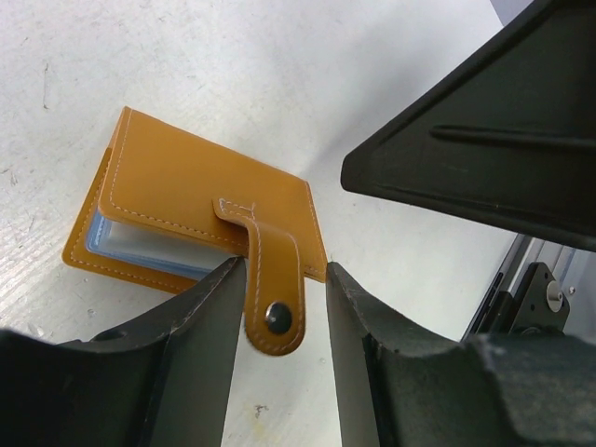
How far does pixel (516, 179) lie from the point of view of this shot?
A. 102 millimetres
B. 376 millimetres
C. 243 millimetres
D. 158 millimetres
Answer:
A
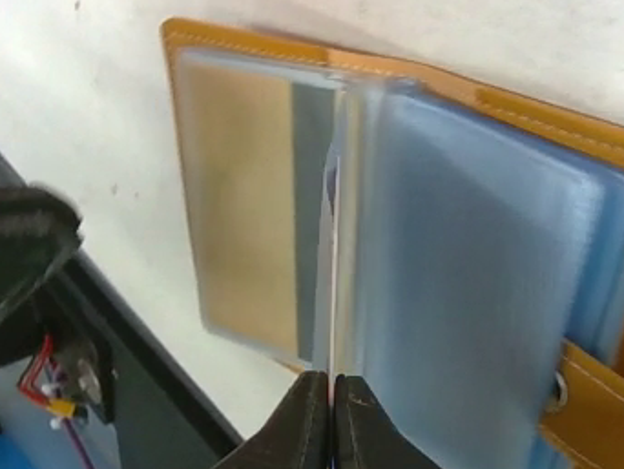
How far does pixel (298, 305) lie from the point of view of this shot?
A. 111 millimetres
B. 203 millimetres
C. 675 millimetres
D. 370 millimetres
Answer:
B
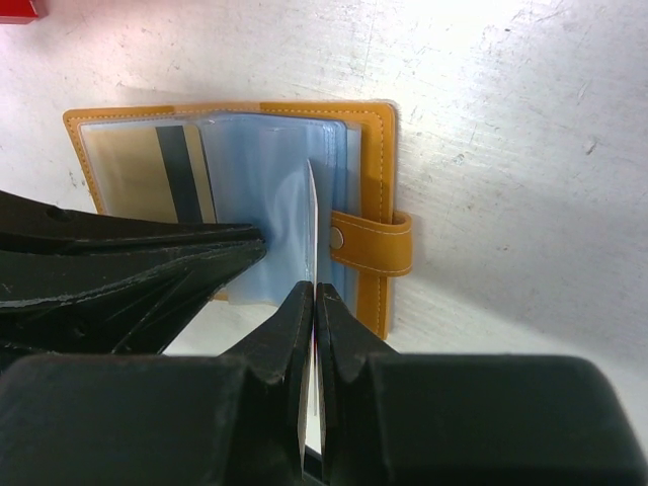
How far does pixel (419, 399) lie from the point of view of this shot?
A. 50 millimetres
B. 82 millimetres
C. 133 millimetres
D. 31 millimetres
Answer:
D
